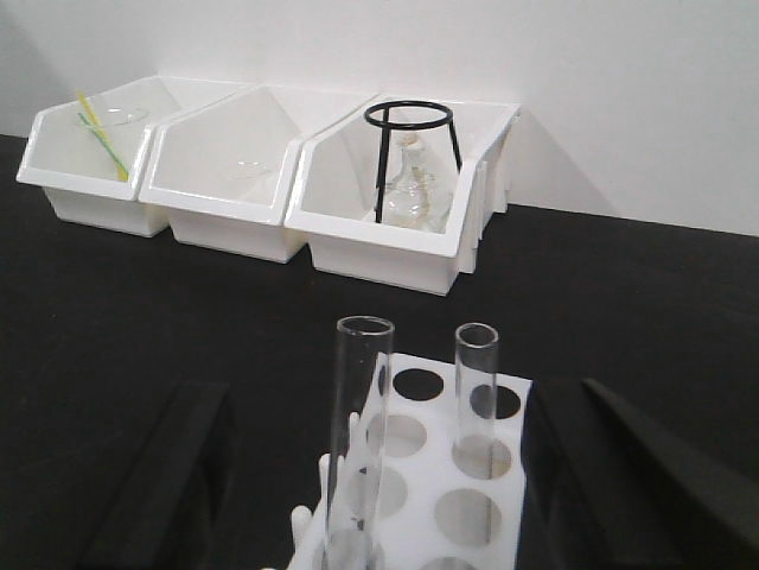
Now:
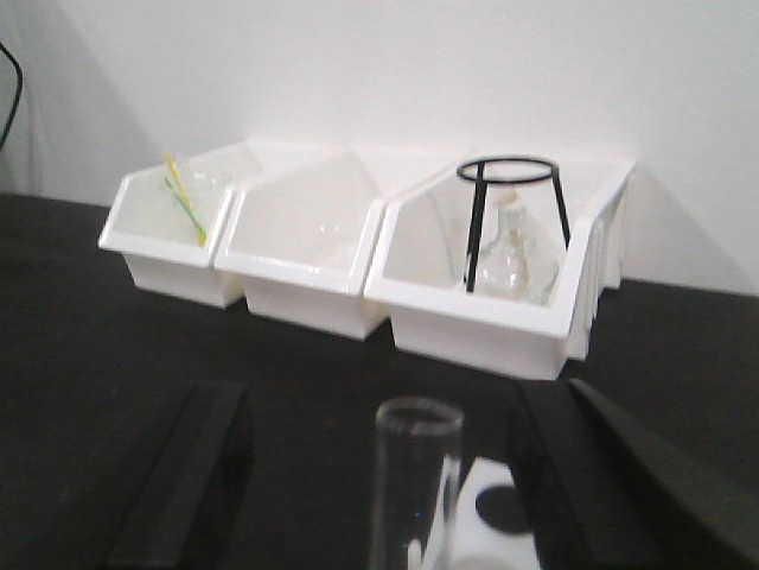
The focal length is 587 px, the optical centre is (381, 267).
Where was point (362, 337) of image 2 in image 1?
[284, 261]
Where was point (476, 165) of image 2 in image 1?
[382, 110]
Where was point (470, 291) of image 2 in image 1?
[378, 221]
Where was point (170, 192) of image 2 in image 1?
[85, 128]
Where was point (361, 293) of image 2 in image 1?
[281, 224]
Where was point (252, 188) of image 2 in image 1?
[172, 125]
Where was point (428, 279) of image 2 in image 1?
[342, 210]
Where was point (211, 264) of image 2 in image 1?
[136, 198]
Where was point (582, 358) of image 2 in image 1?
[471, 271]
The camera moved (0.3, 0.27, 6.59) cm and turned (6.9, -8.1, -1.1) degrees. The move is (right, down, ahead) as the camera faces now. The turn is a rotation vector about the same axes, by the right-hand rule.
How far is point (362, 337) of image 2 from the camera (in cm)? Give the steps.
In image 1: (284, 261)
Lens distortion: small
With the camera's turn undone = (284, 261) rotated by (-6.9, 8.1, 1.1) degrees = (367, 331)
Disparity in y = 331 - 337 = -6 px, too small to triangulate
Depth by eye ≈ 49.9 cm
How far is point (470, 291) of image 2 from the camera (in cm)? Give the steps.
In image 1: (378, 221)
Lens distortion: small
With the camera's turn undone = (378, 221) rotated by (-6.9, 8.1, 1.1) degrees = (462, 293)
Disparity in x = 462 - 470 = -8 px, too small to triangulate
Depth by eye ≈ 47.0 cm
